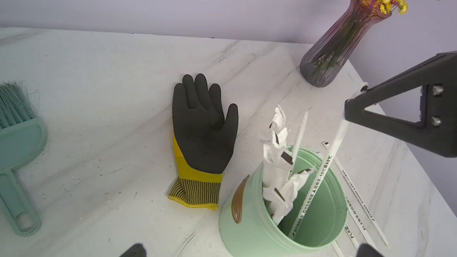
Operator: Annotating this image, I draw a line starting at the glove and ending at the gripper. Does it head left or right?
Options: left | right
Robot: right
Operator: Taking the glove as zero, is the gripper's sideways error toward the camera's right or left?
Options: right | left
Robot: right
